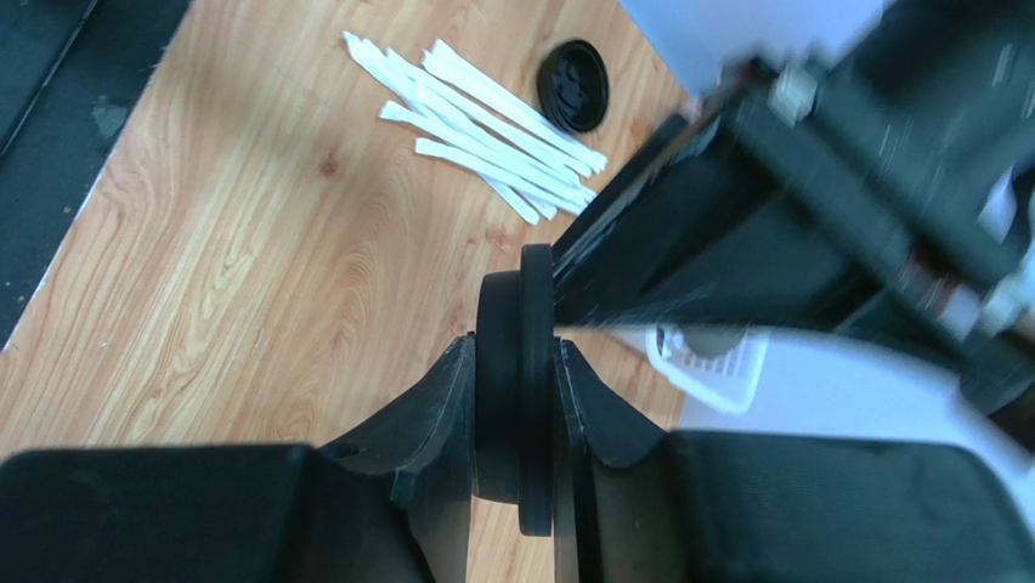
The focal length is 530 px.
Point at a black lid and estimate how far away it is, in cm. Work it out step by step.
Position in the image: (572, 73)
Edges: (572, 40), (572, 131)
Size in the image = 131 - 40 = 91 px
Actual size ≈ 8.7 cm
Distance = focal length × actual size / size in the image = 530 × 8.7 / 91 = 50.7 cm
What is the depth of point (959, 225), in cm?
12.9
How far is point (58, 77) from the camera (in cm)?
28.1
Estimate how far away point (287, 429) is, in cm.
37.5
